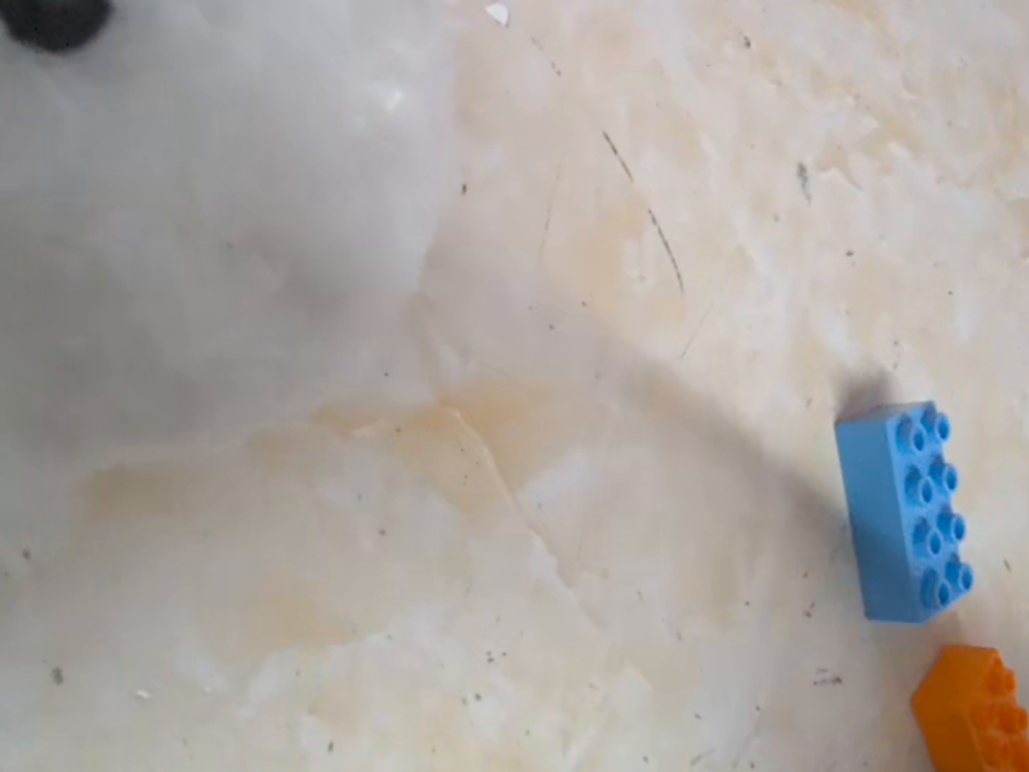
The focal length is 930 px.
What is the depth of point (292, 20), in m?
0.102
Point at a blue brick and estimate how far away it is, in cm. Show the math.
Location: (884, 442)
Opposite edges: (889, 408), (921, 622)
Size in the image = sqrt((921 - 889)^2 + (622 - 408)^2) = 216 px
Physical size: about 6.5 cm
Depth = focal length * physical size / size in the image = 930 * 6.5 / 216 = 28.0 cm
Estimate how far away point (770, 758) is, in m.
0.277
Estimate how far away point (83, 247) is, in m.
0.100
